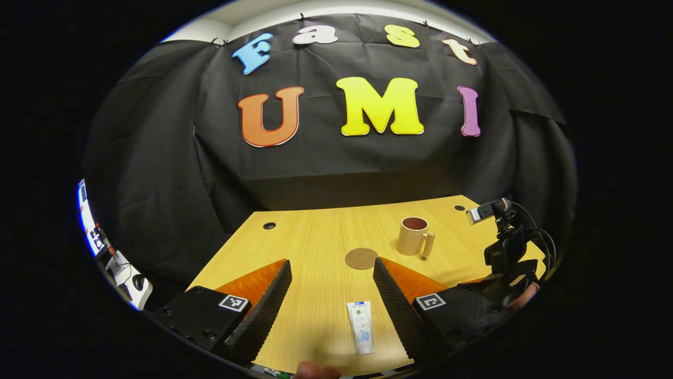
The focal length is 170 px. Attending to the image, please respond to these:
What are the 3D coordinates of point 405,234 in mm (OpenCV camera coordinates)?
(173, 112, 381)

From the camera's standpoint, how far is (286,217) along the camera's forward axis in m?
0.653

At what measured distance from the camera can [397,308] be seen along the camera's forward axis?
7.6cm

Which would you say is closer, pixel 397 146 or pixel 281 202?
pixel 397 146

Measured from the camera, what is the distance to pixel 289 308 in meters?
0.258

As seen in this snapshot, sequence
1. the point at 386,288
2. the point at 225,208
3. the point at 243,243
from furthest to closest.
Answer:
the point at 225,208 > the point at 243,243 > the point at 386,288

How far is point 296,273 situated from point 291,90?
740 millimetres

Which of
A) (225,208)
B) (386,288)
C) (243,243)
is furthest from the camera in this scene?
(225,208)

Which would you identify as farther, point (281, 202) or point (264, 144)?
point (281, 202)

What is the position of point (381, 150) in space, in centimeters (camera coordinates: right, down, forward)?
(18.5, -19.7, 63.3)

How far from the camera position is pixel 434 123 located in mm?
581

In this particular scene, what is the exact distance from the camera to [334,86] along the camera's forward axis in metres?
0.549

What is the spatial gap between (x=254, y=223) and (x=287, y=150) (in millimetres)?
355

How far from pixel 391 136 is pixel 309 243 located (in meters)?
0.547

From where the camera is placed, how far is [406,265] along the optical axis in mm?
358

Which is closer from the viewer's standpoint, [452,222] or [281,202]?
[452,222]

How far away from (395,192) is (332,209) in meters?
0.285

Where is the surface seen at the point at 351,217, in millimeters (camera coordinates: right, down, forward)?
(61, 99, 624)

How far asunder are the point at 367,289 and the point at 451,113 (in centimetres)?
81.1

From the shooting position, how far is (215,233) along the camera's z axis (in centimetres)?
65.1

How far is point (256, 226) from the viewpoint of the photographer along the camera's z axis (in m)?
0.582

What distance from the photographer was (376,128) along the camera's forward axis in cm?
60.6

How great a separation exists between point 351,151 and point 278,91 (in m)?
0.430
